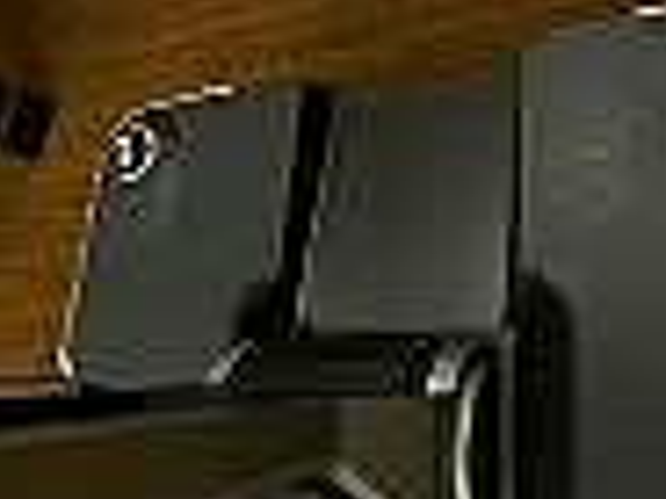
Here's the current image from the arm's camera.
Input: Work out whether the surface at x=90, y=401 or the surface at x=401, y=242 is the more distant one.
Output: The surface at x=401, y=242.
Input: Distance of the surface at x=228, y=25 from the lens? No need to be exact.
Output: About 841 mm.
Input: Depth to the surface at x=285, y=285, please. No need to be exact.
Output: About 525 mm.
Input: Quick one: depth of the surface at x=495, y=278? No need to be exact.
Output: About 460 mm.
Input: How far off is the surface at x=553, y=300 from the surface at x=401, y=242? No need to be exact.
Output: About 144 mm.
